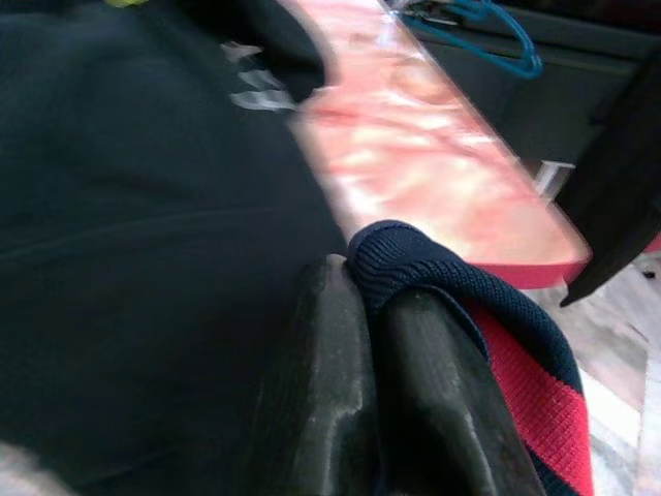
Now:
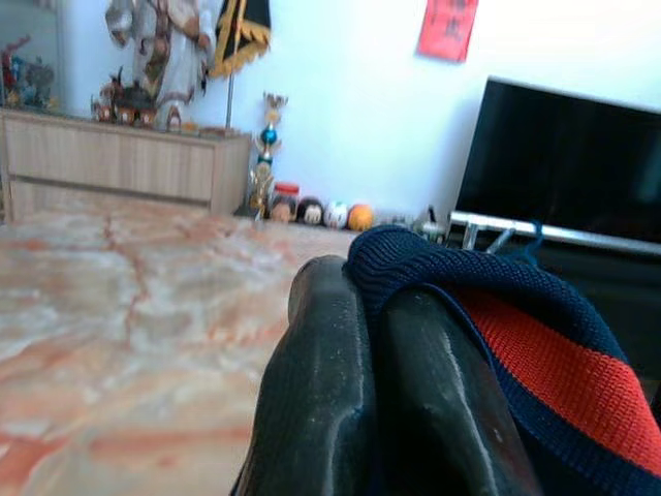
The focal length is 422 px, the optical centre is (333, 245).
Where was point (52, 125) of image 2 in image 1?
out of view
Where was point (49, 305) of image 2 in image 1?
out of view
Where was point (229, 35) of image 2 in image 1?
out of view
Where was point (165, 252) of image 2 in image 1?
out of view
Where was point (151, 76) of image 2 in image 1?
out of view
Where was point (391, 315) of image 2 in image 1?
on the gripper
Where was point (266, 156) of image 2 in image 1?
out of view
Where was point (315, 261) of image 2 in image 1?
on the gripper
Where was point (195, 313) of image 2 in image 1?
out of view
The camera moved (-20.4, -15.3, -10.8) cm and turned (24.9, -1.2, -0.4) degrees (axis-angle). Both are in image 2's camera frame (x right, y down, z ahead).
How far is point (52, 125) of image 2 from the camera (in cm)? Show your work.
Match in image 1: out of view, so can't triangulate
Depth ≈ 106.3 cm
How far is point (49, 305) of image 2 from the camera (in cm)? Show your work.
Match in image 1: out of view, so can't triangulate
Depth ≈ 49.4 cm
